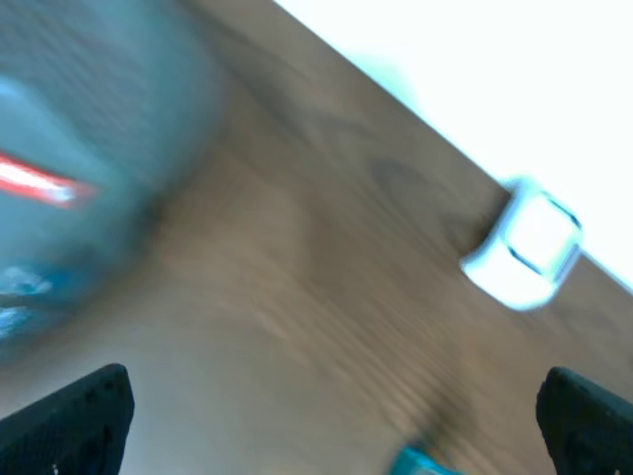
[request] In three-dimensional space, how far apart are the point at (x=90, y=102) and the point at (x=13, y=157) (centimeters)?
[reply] ~9.9 cm
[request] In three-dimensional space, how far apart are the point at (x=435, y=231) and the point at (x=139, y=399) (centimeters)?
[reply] ~38.2 cm
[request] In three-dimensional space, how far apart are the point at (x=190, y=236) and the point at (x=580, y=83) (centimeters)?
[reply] ~43.0 cm
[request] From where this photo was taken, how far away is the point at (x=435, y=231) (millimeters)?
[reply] ~542 mm
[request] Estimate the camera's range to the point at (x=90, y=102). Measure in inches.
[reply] ~18.1 in
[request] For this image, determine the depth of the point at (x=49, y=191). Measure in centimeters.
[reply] ~40.2 cm
